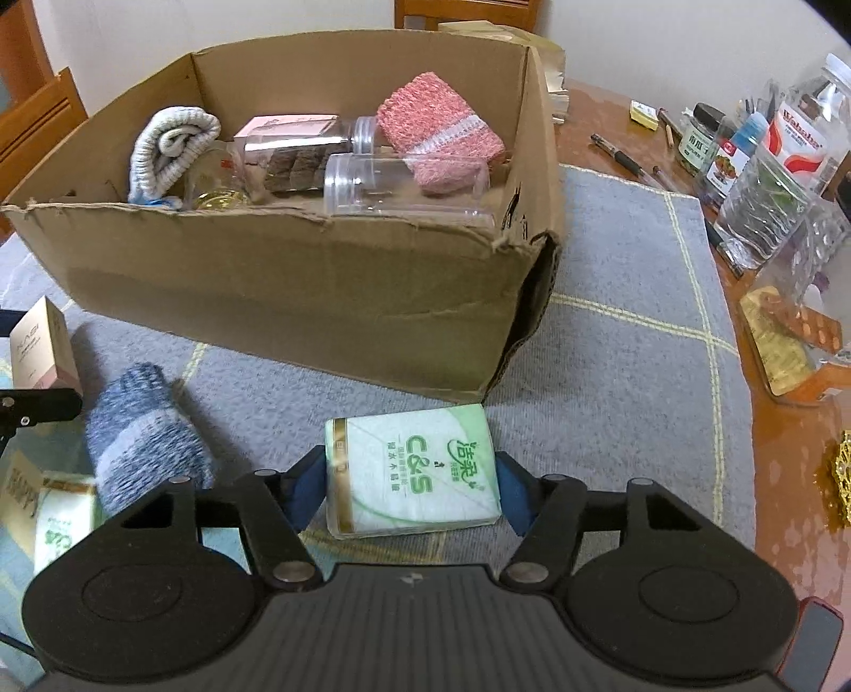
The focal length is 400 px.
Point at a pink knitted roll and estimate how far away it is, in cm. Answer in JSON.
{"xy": [424, 116], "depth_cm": 22.7}
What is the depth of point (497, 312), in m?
0.114
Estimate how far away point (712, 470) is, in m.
0.162
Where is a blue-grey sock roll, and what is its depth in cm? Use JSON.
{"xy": [140, 441], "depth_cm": 12.7}
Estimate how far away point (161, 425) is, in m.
0.134
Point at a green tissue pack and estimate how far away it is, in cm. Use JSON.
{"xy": [415, 471], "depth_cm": 12.9}
